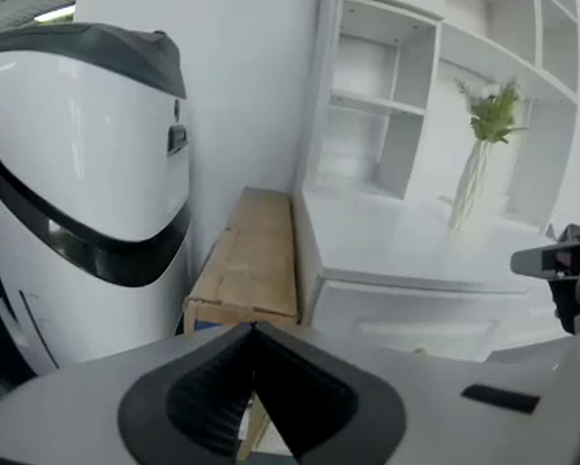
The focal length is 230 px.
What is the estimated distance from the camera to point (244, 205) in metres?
0.654

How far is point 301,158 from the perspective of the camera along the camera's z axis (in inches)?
26.91

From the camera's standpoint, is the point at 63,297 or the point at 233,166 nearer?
the point at 63,297

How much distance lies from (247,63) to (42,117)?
0.649 metres

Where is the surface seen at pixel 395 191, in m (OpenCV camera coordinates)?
(0.311, -0.117, 0.675)

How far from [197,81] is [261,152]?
340 mm

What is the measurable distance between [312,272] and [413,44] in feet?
2.352

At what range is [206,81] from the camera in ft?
2.233

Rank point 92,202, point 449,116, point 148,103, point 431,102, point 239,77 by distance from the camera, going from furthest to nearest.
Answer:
point 449,116 → point 239,77 → point 431,102 → point 148,103 → point 92,202

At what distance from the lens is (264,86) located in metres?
0.699

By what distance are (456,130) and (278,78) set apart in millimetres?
696

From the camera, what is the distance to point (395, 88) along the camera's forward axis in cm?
68.0

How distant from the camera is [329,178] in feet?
2.392

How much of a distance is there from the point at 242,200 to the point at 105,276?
437mm

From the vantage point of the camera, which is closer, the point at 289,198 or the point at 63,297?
the point at 63,297

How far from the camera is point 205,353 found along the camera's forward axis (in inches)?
3.03

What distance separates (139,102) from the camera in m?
0.302

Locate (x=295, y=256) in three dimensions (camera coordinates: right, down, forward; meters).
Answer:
(0.012, 0.050, 0.492)

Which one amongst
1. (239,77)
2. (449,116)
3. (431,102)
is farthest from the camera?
(449,116)

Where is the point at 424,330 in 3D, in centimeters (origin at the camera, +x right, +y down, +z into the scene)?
(20.5, 14.7, 33.2)

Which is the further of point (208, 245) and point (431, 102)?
point (208, 245)

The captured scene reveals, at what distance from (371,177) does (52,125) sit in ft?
2.902

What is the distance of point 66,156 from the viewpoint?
9.49 inches
